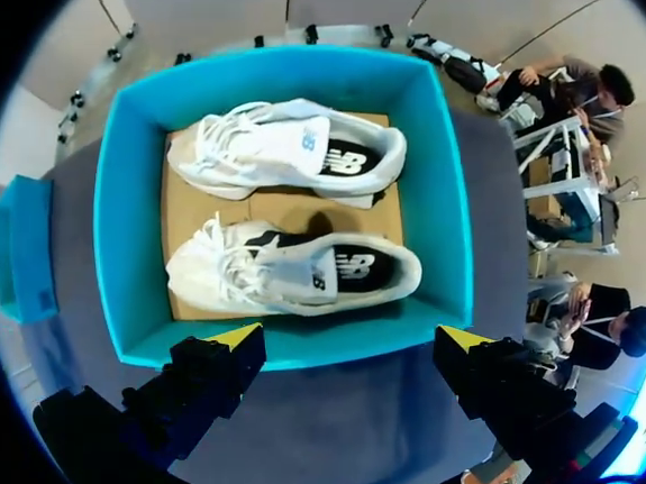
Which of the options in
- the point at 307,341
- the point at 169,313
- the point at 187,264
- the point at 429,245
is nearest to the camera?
the point at 307,341

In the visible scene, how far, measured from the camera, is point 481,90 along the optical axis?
3.981ft

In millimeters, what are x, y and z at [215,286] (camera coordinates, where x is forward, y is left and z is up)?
(223, 112, -45)

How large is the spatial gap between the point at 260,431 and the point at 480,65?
234.9 centimetres

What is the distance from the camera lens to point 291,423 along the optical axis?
311 millimetres

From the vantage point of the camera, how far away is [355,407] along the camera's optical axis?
0.32 metres

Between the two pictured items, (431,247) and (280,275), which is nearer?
(280,275)

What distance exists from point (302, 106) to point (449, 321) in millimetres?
263

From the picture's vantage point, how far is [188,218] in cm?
29.2

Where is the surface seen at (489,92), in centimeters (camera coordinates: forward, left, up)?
(123.4, -125.9, 119.6)

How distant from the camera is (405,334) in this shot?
0.650ft

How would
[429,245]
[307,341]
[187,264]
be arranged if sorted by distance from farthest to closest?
[429,245] → [187,264] → [307,341]

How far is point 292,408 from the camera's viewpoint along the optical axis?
0.31 meters

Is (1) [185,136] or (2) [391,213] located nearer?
(1) [185,136]

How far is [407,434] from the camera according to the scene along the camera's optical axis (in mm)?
333

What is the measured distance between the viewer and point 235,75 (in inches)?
7.99

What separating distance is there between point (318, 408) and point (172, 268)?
29.9cm

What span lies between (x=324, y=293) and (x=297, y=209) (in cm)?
13.8

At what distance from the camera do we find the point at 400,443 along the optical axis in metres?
0.33

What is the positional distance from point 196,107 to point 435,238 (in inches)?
13.60

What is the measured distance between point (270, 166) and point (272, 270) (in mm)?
94

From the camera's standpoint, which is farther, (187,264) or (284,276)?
(187,264)

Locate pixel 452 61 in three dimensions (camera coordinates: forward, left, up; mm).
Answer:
(1129, -871, 1309)
